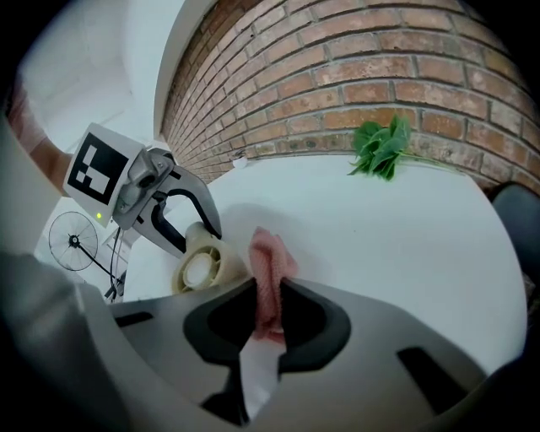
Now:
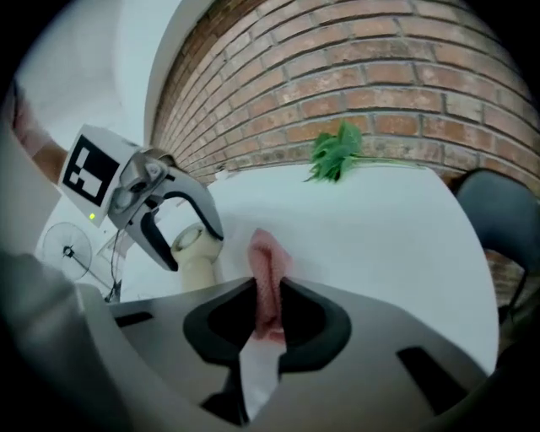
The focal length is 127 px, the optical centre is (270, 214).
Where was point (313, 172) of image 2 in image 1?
[357, 166]
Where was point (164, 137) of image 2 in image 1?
[176, 124]
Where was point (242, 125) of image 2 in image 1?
[268, 107]
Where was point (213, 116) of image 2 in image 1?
[233, 96]
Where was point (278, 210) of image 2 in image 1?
[329, 207]
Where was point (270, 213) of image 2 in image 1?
[319, 209]
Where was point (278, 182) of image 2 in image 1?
[315, 173]
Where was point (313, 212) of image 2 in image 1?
[376, 213]
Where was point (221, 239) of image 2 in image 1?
moved
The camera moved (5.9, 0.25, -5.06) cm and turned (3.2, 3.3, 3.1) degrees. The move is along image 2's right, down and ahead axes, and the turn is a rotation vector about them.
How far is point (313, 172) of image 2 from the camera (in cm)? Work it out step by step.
In image 1: (357, 166)
Lens distortion: too large to triangulate
Depth by eye ≈ 31.0 cm
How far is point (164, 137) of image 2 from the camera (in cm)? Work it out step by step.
In image 1: (176, 124)
Lens distortion: too large to triangulate
Depth by eye ≈ 86.8 cm
